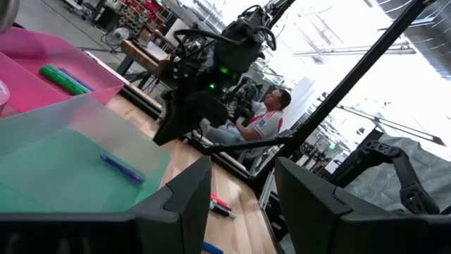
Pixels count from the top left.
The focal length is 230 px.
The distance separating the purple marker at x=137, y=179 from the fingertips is 0.357 m.
